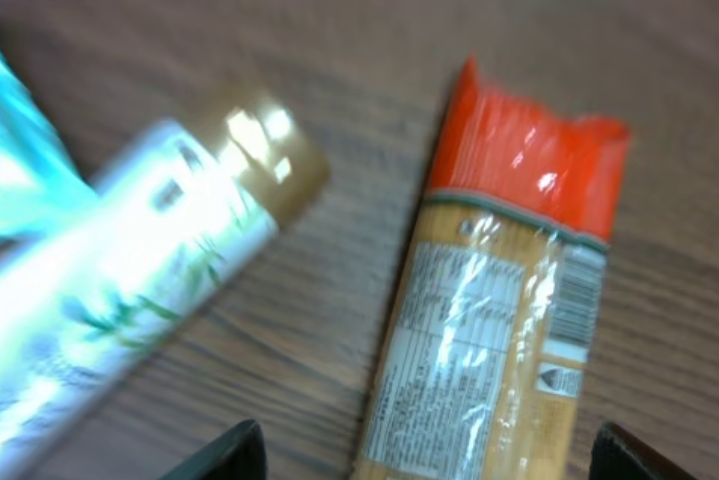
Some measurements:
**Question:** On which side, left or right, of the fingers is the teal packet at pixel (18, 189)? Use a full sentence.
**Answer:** The side of the gripper that the teal packet at pixel (18, 189) is on is the left.

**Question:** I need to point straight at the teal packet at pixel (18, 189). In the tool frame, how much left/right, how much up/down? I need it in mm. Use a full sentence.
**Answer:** To center the teal packet at pixel (18, 189) on the tool axis, the gripper moves 121 mm left and 33 mm up.

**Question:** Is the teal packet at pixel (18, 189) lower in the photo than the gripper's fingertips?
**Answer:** No.

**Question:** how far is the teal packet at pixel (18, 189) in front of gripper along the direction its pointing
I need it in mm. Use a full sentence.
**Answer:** Along where the gripper points, the separation between its tips and the teal packet at pixel (18, 189) is 67 mm.

